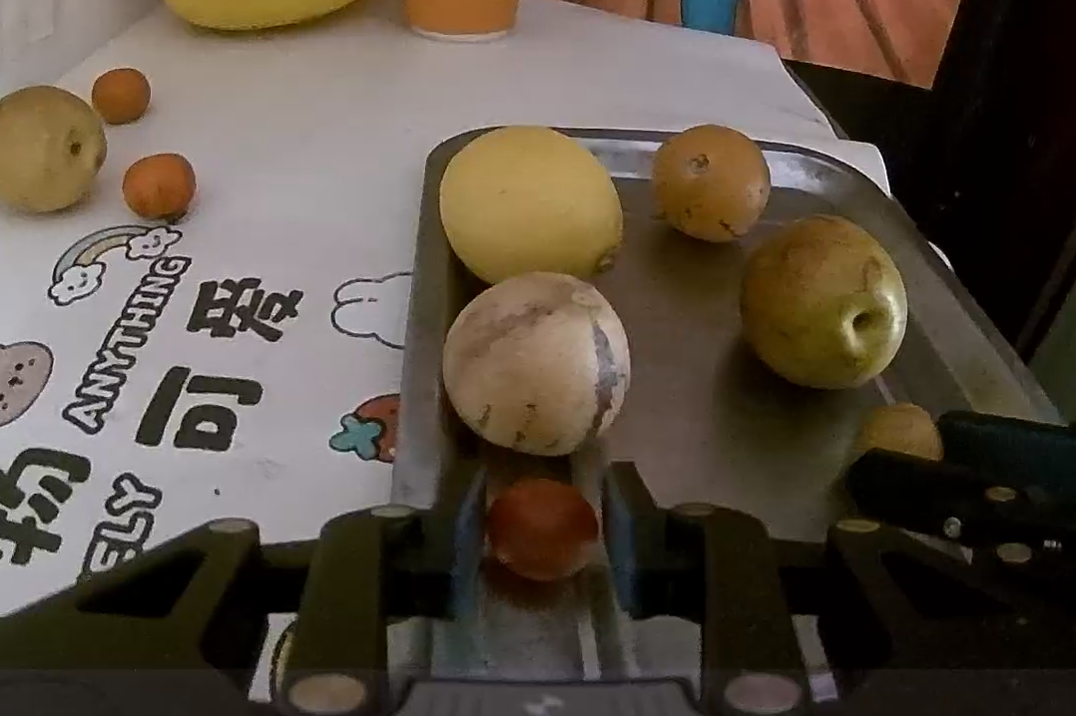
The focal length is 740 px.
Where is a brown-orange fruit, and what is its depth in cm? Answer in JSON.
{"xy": [712, 196], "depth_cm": 27.2}
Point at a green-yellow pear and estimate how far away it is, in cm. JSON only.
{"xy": [823, 302], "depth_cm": 19.4}
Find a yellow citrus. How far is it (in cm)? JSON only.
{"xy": [528, 202], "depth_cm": 22.5}
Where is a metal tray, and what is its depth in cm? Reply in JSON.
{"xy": [738, 405], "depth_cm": 21.9}
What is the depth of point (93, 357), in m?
0.20
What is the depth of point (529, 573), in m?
0.16
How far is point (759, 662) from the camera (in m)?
0.07
